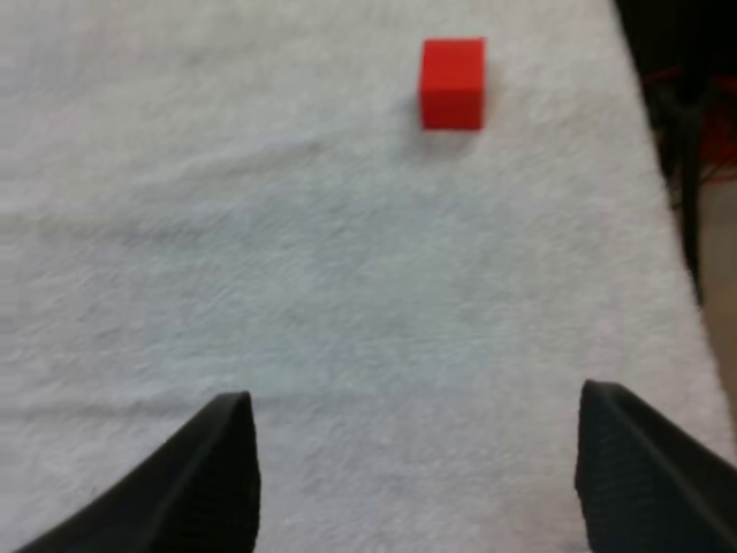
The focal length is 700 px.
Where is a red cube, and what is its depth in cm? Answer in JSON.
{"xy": [451, 77], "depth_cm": 41.6}
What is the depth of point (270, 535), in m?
0.345
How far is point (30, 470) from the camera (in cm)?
37.4
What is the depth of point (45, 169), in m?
0.464
